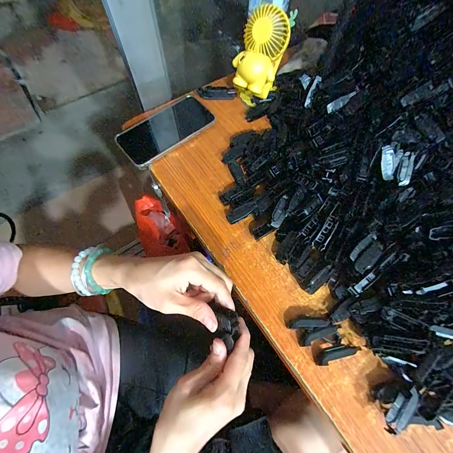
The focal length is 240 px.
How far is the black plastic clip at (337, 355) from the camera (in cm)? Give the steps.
Edge pixels: (315, 363), (359, 347)
Actual size ≈ 5.6 cm
Apparent size = √((359 − 315)² + (363 − 347)²) = 47 px
Distance = focal length × actual size / apparent size = 240 × 5.6 / 47 = 28.6 cm
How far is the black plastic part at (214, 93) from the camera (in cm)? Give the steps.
Edge pixels: (197, 92), (236, 92)
Actual size ≈ 7.6 cm
Apparent size = 236 − 197 = 39 px
Distance = focal length × actual size / apparent size = 240 × 7.6 / 39 = 46.8 cm
